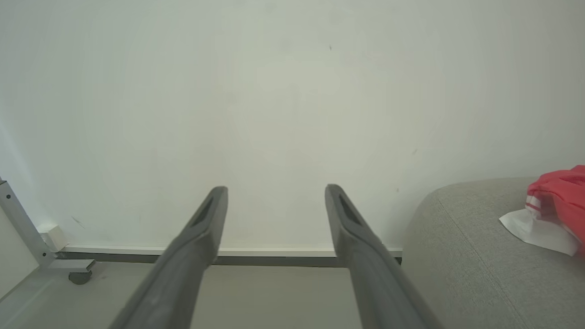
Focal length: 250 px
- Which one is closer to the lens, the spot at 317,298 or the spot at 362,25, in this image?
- the spot at 362,25
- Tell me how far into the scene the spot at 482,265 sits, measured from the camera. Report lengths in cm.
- 30.3 cm
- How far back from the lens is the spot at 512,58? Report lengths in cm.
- 47.5 cm
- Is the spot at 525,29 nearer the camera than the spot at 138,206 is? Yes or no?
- yes
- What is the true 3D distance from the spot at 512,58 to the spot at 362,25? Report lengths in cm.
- 29.2 cm
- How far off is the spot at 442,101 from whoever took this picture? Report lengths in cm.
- 52.1 cm
